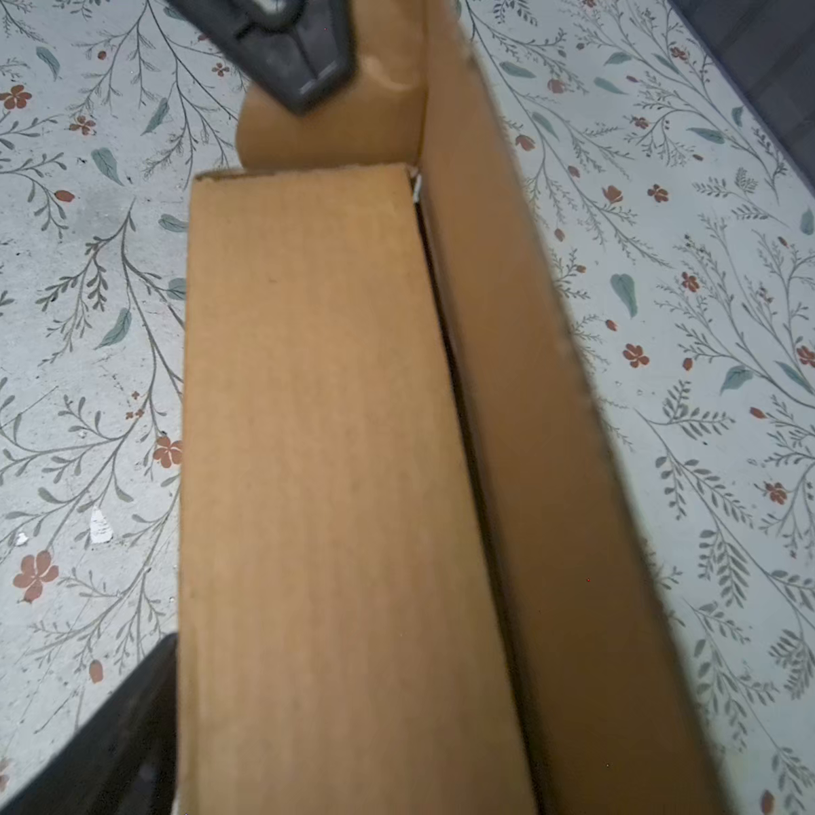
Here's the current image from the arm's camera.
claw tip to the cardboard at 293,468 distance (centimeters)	5
